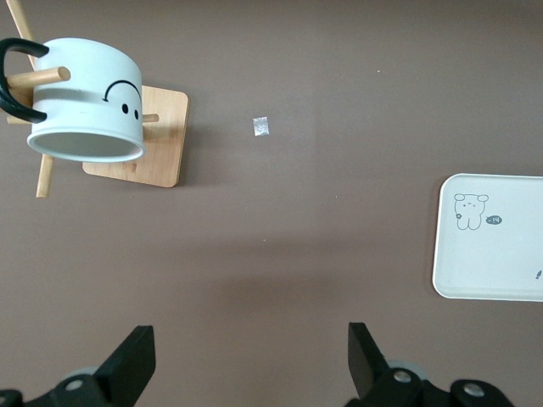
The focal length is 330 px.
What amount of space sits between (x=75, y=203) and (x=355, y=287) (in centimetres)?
51.3

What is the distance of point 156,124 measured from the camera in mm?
550

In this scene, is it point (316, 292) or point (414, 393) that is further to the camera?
point (316, 292)

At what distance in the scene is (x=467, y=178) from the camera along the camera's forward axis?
56.1 cm

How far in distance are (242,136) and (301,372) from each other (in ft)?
1.43

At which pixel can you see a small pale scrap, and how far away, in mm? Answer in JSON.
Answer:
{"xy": [261, 126], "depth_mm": 557}

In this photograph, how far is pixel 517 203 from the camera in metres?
0.56

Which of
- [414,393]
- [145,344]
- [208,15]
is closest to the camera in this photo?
[414,393]

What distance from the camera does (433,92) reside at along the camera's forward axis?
552 millimetres

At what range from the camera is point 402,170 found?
0.56 m

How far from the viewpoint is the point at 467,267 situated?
0.57 meters

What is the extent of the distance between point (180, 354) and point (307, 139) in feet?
1.46

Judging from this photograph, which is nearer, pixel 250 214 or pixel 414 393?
pixel 414 393

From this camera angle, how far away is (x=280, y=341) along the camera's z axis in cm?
59.1

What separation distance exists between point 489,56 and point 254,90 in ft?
1.31

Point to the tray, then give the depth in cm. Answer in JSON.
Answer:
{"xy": [492, 246], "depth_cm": 57.2}

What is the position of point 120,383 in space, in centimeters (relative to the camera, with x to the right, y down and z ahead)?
(-5.5, 6.4, 11.7)

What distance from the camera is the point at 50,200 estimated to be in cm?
56.9

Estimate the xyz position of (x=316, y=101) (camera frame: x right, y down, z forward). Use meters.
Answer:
(0.072, -0.179, 0.553)
